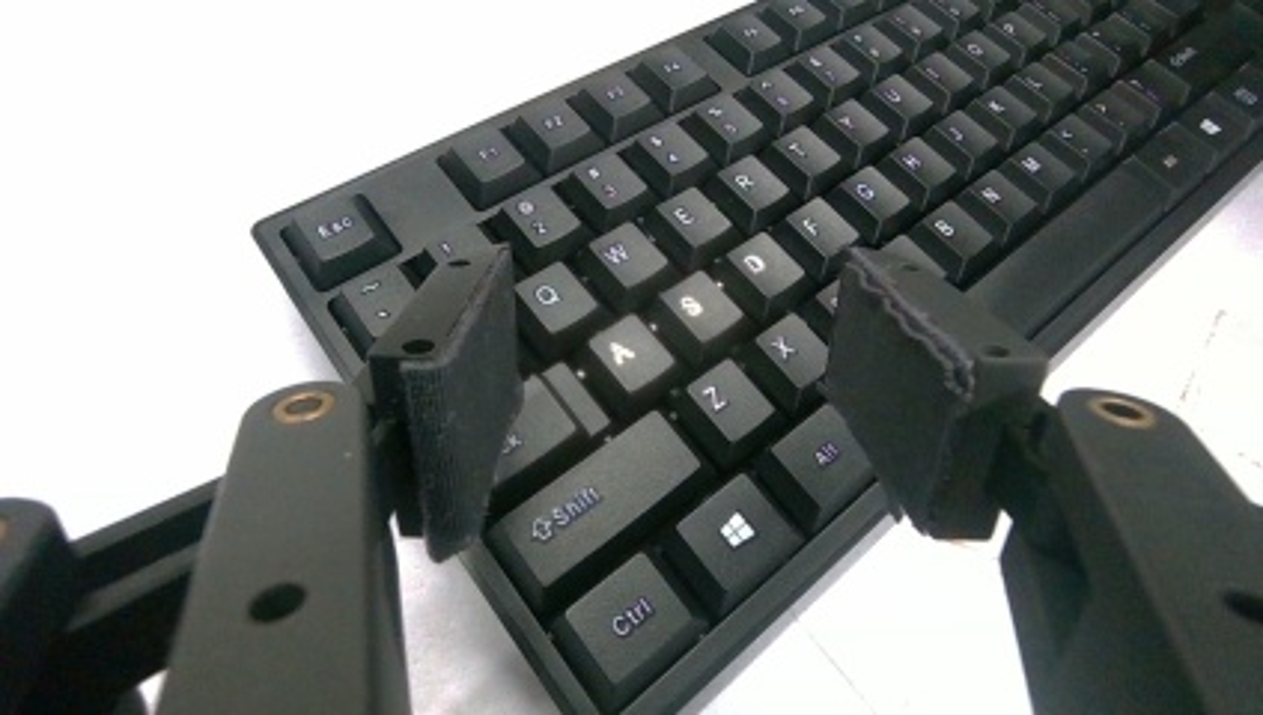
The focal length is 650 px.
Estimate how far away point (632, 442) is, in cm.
12.0
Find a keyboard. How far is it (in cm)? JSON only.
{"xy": [930, 129], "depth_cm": 17.0}
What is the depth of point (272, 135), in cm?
17.1
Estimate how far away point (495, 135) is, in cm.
15.2
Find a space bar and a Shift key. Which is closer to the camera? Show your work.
Space bar: pixel (1088, 233), depth: about 16.0 cm
Shift key: pixel (558, 540), depth: about 11.0 cm
Comparison: 11.0 < 16.0
Answer: Shift key
